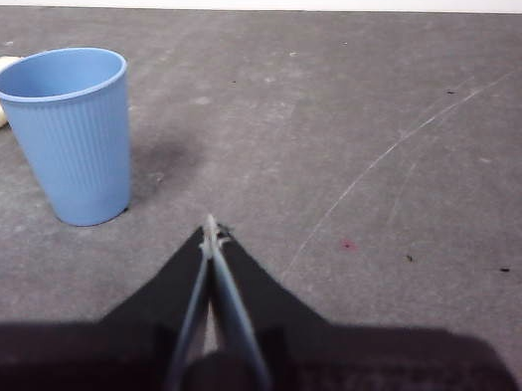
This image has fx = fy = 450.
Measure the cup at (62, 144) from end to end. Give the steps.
Physical size ≈ 12.1 cm
Endpoints: (57, 49), (66, 221)
Apparent size = √((66 − 57)² + (221 − 49)²) = 172 px
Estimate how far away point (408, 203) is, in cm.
31.8
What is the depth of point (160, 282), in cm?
9.3
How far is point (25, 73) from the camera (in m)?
0.30
